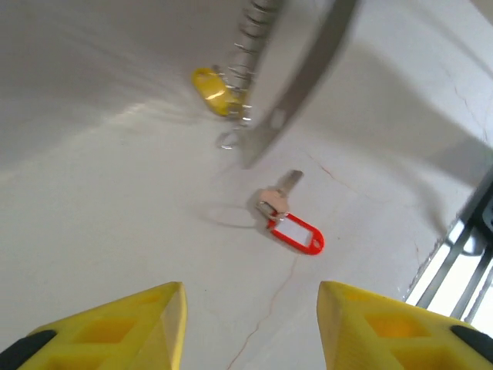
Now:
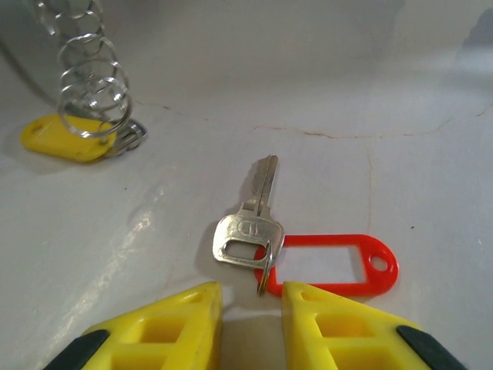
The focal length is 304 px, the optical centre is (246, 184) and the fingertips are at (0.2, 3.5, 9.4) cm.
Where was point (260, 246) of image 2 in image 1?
[275, 211]
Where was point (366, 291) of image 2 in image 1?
[305, 251]
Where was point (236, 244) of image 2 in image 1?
[266, 204]
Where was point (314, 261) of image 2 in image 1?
[293, 229]
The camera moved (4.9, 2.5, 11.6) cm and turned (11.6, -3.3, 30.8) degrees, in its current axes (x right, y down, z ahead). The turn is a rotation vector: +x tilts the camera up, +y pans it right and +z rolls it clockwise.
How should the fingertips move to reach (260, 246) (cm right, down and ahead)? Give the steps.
Same point in image 1: (275, 211)
Lens distortion: small
With the camera's turn undone = (275, 211) rotated by (-11.6, 3.3, -30.8) degrees = (320, 248)
Shift in x = 320 - 260 = 60 px
Pixels from centre = 320 - 246 = 74 px
Depth = (focal length * move right - pixels from centre * move ahead) / shift = (304 * 4.9 - 74 * 11.6) / 60 = (1489.6 - 858.4) / 60 = 631.2 / 60 = 10.5 cm
Right of the camera = (x - centre x) * depth / focal length = (260 - 246) * 10.5 / 304 = 0.5 cm
Down from the camera = (y - centre y) * depth / focal length = (246 - 184) * 10.5 / 304 = 2.1 cm
Offset = (right, down, depth) - fingertips = (0.5, 2.1, 10.5) - (0.2, 3.5, 9.4) = (0.3, -1.4, 1.1) cm
Between the fingers? no
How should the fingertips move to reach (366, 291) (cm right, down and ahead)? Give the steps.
Same point in image 1: (305, 251)
Lens distortion: small
With the camera's turn undone = (305, 251) rotated by (-11.6, 3.3, -30.8) degrees = (371, 269)
Shift in y = 269 - 291 = -22 px
Pixels from centre = 269 - 184 = 85 px
Depth = (focal length * move down - pixels from centre * move ahead) / shift = (304 * 2.5 - 85 * 11.6) / (-22) = (760 - 986) / (-22) = -226 / (-22) = 10.3 cm
Right of the camera = (x - centre x) * depth / focal length = (366 - 246) * 10.3 / 304 = 4.1 cm
Down from the camera = (y - centre y) * depth / focal length = (291 - 184) * 10.3 / 304 = 3.6 cm
Offset = (right, down, depth) - fingertips = (4.1, 3.6, 10.3) - (0.2, 3.5, 9.4) = (3.9, 0.1, 0.9) cm
Between the fingers? maybe
